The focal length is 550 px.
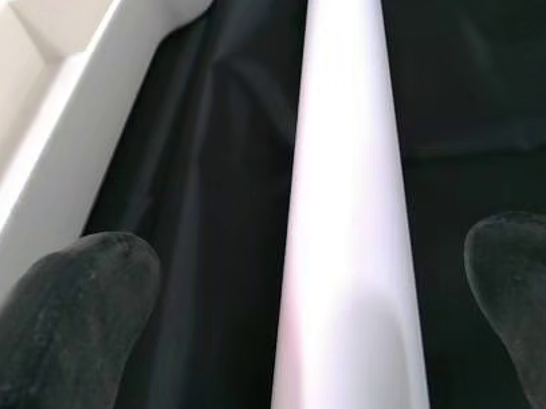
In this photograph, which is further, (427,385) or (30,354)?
(427,385)

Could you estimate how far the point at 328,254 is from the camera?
0.16 m

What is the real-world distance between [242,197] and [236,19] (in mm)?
117

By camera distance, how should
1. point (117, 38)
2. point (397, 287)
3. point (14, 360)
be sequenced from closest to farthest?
1. point (14, 360)
2. point (397, 287)
3. point (117, 38)

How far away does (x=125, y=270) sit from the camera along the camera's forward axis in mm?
90

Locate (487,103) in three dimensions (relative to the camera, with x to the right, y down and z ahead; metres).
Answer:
(0.089, -0.042, 0.226)

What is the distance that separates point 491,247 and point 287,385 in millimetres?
70

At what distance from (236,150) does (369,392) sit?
0.384 ft

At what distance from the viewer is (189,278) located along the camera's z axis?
18.4 cm

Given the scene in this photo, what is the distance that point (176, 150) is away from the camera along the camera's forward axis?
225mm

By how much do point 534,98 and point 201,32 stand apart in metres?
0.16

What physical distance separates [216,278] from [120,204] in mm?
53

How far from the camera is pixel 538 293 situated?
0.264 ft

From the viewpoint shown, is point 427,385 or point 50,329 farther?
point 427,385

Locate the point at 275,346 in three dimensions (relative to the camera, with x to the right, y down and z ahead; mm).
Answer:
(1, 44, 170)

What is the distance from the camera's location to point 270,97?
24.0 centimetres

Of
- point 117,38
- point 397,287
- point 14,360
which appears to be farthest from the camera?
point 117,38

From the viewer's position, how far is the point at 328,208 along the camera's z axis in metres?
0.17

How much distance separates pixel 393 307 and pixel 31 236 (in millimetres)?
107

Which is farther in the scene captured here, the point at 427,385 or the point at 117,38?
the point at 117,38

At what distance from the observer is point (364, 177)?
0.17 metres

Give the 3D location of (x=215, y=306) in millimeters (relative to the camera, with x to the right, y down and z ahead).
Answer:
(-19, 33, 177)

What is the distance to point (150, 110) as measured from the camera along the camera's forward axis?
0.800 feet
